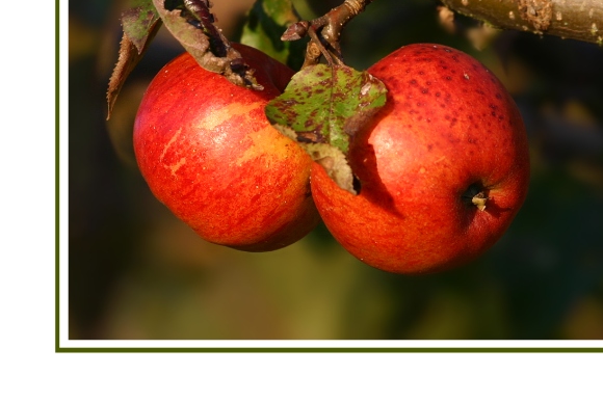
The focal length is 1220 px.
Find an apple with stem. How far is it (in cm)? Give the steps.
Pixel: (429, 165)
Opposite edges: (382, 267), (477, 61)
Span in the image = √((477 − 382)² + (267 − 61)²) = 227 px
Physical span ≈ 7.1 cm
Depth = focal length × physical span ÷ span in the image = 1220 × 7.1 ÷ 227 = 38.2 cm
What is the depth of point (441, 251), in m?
0.386
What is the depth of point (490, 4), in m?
0.446
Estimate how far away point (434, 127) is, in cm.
37.5
